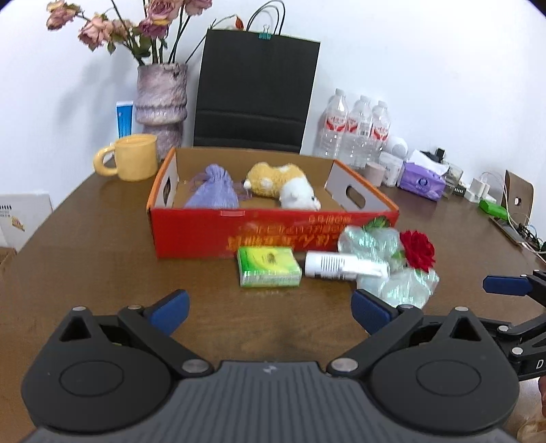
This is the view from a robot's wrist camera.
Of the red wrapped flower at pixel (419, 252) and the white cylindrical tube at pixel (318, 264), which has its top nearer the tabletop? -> white cylindrical tube
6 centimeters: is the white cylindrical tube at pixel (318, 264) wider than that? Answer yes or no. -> No
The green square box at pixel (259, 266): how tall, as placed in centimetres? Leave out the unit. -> 2.1
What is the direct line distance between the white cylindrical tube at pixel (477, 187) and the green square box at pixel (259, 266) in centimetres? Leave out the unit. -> 91.1
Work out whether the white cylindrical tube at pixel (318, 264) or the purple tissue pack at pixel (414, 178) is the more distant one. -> purple tissue pack
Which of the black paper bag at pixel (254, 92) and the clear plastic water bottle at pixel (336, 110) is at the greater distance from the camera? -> clear plastic water bottle
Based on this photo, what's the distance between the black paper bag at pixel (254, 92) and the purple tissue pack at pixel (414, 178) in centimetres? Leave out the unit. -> 47.8
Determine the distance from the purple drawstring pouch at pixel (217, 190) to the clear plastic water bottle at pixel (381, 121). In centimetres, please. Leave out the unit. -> 54.4
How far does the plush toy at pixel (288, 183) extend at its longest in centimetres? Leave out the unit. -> 13.0
